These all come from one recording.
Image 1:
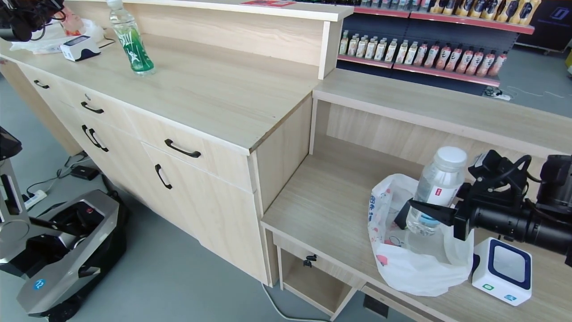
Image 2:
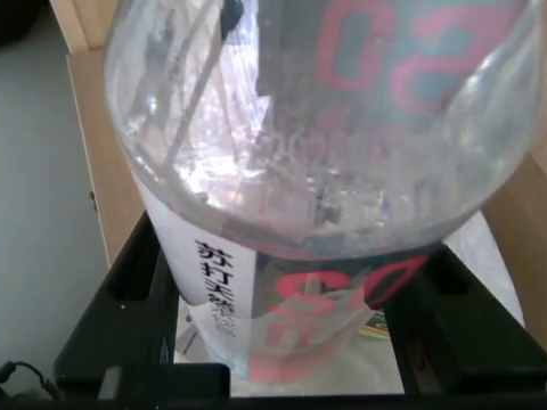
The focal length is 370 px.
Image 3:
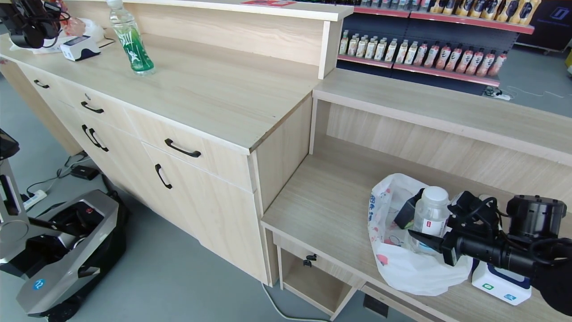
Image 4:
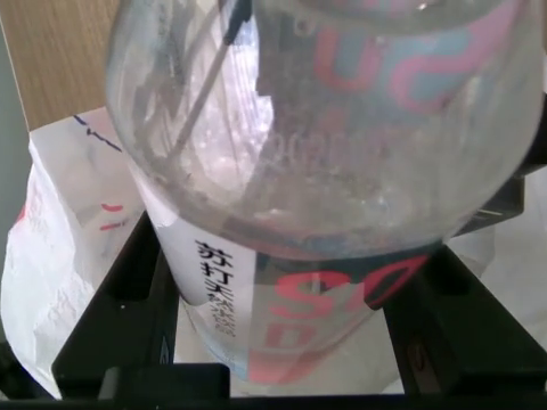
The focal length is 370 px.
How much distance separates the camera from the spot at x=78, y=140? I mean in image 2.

1109 millimetres from the camera.

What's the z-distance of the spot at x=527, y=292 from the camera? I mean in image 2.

Maybe 395 millimetres.

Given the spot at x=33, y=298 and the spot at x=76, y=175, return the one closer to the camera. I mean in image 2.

The spot at x=33, y=298, by the look of it.

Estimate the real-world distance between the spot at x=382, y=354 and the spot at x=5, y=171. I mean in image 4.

996 millimetres or so.

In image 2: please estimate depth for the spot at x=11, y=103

About 1107 millimetres from the camera.

